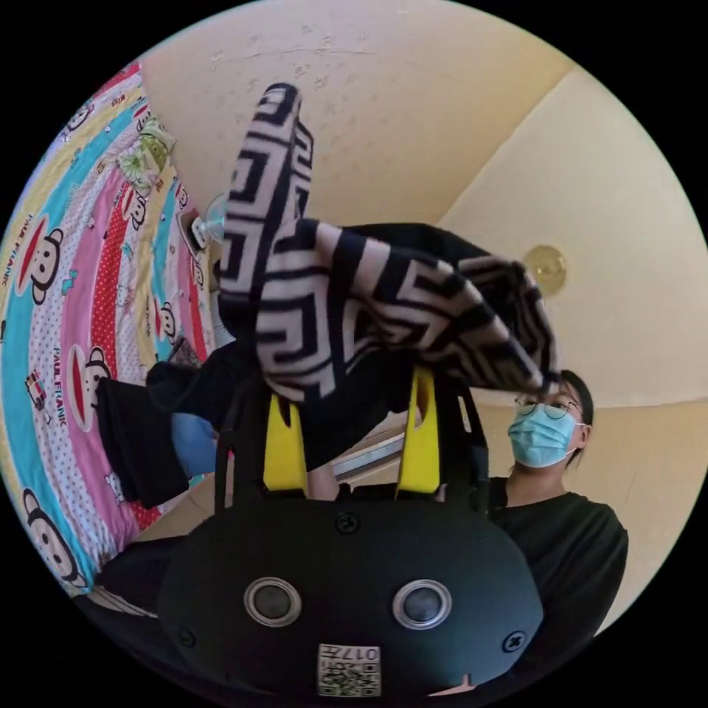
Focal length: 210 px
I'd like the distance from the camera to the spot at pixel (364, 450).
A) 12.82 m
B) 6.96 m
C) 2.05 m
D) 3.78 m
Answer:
C
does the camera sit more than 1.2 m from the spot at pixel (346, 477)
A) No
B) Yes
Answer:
B
